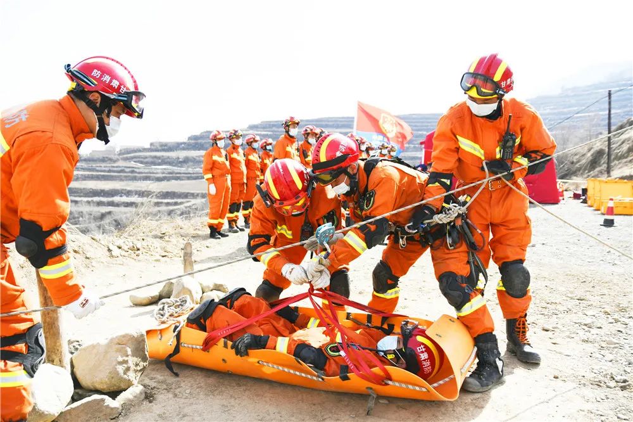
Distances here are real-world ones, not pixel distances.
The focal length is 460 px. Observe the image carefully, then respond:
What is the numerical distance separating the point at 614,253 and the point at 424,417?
579 centimetres

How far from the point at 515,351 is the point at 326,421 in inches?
76.1

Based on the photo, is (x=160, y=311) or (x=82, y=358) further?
(x=160, y=311)

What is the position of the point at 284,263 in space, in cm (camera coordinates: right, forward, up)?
(-29, 415, -47)

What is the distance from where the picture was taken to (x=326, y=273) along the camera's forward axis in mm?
3885

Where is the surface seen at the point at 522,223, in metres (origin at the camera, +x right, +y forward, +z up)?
(1.74, 3.90, -0.11)

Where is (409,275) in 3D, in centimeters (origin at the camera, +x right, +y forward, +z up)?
(141, 700, -98)

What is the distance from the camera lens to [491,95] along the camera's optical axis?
12.2ft

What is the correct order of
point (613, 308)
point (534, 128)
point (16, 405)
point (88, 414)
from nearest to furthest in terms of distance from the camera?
1. point (16, 405)
2. point (88, 414)
3. point (534, 128)
4. point (613, 308)

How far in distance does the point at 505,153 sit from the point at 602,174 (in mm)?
24119

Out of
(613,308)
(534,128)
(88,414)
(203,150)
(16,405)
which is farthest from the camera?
(203,150)

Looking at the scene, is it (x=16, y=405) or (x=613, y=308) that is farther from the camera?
(x=613, y=308)

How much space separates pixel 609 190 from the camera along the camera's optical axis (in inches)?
505

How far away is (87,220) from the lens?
74.2ft

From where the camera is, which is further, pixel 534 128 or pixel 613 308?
pixel 613 308

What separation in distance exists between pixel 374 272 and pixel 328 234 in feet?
2.98

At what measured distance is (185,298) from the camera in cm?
458

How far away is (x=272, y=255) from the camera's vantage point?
4254mm

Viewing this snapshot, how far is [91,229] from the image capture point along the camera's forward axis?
60.7 feet

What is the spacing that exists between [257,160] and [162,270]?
16.8 ft

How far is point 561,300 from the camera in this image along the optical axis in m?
5.39

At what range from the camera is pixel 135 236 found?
9836mm

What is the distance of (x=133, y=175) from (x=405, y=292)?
3096 cm
